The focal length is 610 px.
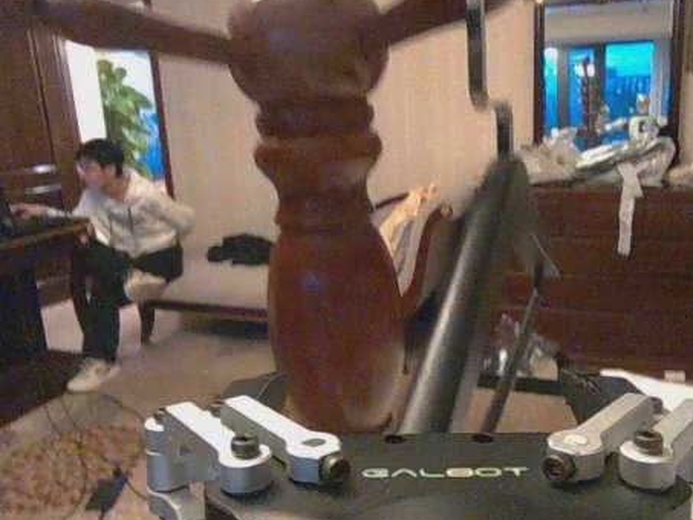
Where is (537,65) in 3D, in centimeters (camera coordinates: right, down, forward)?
(99.0, -101.0, 301.8)

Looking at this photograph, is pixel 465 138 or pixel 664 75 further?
pixel 465 138

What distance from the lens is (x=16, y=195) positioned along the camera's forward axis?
418.1 centimetres

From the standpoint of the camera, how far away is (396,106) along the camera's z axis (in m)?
3.421

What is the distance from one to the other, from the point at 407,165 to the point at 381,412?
3.197m

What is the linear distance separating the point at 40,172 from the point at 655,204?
3.876 metres

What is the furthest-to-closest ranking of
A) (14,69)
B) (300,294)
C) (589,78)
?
(14,69) → (589,78) → (300,294)

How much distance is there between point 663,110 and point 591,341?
1208mm

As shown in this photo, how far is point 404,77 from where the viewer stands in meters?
3.362

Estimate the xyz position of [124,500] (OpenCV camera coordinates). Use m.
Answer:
(-0.763, 0.834, 2.170)

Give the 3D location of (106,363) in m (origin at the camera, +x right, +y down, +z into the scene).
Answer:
(-1.200, 0.517, 3.145)

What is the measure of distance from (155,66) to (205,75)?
0.386 metres

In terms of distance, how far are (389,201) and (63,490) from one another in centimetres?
216.1

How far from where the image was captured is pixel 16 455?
98.69 inches

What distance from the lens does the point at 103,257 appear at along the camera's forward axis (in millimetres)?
3043

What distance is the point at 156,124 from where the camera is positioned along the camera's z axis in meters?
4.107

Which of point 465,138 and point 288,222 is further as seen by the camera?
point 465,138

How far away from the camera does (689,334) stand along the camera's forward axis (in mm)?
2660

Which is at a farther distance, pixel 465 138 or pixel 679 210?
pixel 465 138

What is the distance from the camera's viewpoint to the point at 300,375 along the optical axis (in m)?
0.355

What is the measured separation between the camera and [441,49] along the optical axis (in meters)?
3.245

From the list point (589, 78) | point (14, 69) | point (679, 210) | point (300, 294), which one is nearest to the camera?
point (300, 294)

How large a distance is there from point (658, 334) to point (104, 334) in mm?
2671
